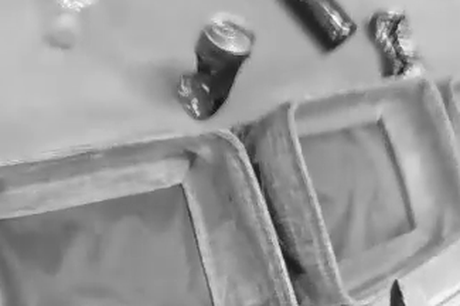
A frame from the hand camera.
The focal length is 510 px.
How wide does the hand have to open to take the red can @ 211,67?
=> 4.4 cm
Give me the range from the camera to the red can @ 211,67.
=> 49.2 cm
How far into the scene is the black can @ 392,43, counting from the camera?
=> 70.3 cm
